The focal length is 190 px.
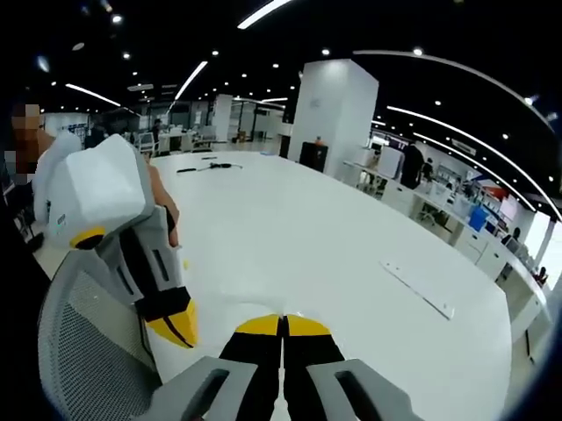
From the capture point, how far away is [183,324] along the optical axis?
13.1cm

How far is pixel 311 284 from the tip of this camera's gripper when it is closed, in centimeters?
26.8

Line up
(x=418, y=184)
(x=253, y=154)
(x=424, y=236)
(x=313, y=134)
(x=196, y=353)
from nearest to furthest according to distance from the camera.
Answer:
1. (x=196, y=353)
2. (x=424, y=236)
3. (x=253, y=154)
4. (x=418, y=184)
5. (x=313, y=134)

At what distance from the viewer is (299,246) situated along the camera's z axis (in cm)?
49.9

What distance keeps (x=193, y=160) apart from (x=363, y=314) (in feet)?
4.354

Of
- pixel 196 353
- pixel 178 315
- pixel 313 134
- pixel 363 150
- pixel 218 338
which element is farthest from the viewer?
pixel 313 134

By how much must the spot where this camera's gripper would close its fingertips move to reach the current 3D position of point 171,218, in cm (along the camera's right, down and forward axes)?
(-10.1, -6.0, 0.6)

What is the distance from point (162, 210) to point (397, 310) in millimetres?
460

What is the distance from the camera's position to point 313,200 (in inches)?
32.13

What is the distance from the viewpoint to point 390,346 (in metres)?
0.250

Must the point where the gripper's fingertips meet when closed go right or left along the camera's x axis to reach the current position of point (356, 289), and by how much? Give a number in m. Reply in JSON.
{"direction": "right", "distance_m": 0.159}

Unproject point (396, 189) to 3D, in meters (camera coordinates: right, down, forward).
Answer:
(1.417, -0.425, 1.944)

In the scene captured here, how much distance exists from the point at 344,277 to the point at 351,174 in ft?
9.036

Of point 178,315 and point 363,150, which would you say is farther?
point 363,150

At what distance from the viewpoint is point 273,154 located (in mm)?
1775

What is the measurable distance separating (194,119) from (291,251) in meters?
6.658

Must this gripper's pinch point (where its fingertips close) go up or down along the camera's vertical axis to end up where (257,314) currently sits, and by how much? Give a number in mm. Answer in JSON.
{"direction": "down", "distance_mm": 103}

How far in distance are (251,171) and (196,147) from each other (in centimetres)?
470.4

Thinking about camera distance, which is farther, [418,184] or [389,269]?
[418,184]

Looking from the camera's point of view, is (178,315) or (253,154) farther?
(253,154)

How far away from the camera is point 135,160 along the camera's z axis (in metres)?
0.086

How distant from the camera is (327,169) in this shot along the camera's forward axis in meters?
2.626

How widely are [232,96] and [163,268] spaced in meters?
6.923

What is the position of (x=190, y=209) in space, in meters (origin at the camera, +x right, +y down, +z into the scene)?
(-0.306, -0.051, 0.569)

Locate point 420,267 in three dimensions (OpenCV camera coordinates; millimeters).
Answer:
(465, 147, 483)

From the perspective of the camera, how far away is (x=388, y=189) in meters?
2.024

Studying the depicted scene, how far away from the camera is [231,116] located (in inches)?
211.10
